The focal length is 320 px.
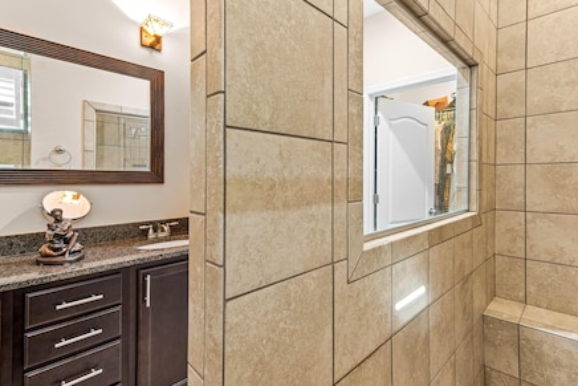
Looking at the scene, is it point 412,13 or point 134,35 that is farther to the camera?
point 134,35

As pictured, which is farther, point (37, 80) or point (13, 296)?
point (37, 80)

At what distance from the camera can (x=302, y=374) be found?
69 cm

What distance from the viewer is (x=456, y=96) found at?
191 centimetres

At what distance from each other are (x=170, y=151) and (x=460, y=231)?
2.00m

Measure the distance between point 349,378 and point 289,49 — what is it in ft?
2.64

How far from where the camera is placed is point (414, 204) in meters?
1.71

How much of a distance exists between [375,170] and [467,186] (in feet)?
1.78

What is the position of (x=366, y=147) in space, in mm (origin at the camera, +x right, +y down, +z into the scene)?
(478, -266, 1896)

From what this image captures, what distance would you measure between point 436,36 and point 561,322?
176cm

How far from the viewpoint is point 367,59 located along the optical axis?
1346 millimetres

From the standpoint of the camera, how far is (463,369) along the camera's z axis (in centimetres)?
154

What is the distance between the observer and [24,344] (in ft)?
4.59

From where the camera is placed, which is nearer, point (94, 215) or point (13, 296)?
point (13, 296)

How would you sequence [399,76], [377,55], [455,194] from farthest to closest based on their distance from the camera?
[399,76] → [455,194] → [377,55]

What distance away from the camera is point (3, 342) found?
135 centimetres

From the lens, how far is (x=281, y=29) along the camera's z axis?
25.6 inches

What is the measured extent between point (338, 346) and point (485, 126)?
1746 mm

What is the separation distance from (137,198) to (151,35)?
110 centimetres

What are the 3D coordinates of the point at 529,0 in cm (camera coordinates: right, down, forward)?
(155, -122, 195)

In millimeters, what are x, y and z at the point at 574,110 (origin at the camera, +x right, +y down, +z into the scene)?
(1692, -484, 1749)

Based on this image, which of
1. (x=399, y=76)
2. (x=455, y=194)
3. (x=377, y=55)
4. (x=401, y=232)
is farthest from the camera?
(x=399, y=76)

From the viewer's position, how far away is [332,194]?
77cm
